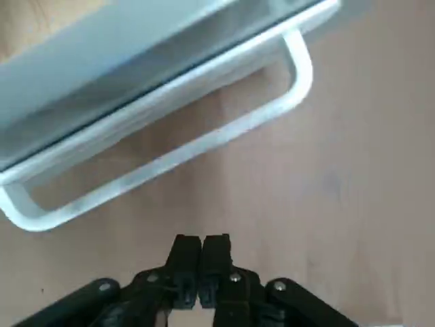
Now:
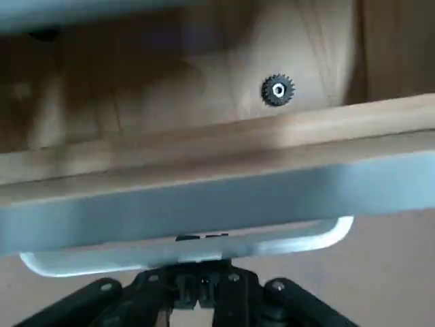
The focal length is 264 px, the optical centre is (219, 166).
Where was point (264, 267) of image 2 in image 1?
[274, 190]
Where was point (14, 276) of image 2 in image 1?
[43, 279]
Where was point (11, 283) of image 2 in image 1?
[43, 287]
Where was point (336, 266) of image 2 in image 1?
[347, 164]
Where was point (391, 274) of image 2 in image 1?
[406, 154]
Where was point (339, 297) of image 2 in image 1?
[361, 196]
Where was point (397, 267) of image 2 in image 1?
[410, 144]
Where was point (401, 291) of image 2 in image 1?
[422, 168]
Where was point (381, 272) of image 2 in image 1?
[395, 155]
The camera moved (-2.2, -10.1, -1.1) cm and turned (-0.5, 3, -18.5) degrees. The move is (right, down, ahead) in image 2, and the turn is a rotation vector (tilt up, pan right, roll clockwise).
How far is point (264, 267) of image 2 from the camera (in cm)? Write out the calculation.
Same point in image 1: (274, 190)
Lens distortion: small
Corrected for the turn = (274, 190) rotated by (0.5, -3, 18.5) degrees = (250, 201)
Parallax in y = 201 - 267 = -66 px
Pixels from centre = 201 - 166 = 35 px
Depth = (focal length * move down - pixels from centre * move ahead) / parallax = (264 * (-10.1) - 35 * (-1.1)) / (-66) = (-2666.4 - (-38.5)) / (-66) = -2627.9 / (-66) = 39.8 cm
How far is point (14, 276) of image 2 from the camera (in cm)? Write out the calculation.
Same point in image 1: (43, 279)
Lens distortion: small
Corrected for the turn = (43, 279) rotated by (0.5, -3, 18.5) degrees = (-5, 215)
Parallax in y = 215 - 276 = -61 px
Pixels from centre = 215 - 166 = 49 px
Depth = (focal length * move down - pixels from centre * move ahead) / parallax = (264 * (-10.1) - 49 * (-1.1)) / (-61) = (-2666.4 - (-53.9)) / (-61) = -2612.5 / (-61) = 42.8 cm
